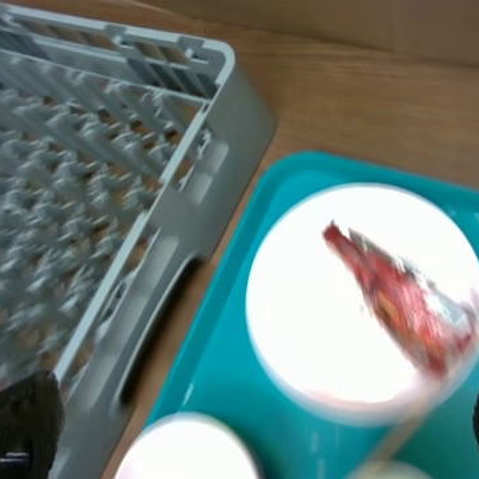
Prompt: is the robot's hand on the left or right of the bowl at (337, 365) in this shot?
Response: left

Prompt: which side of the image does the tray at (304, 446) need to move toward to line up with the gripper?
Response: left

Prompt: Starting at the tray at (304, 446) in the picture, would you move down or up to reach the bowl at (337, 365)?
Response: up

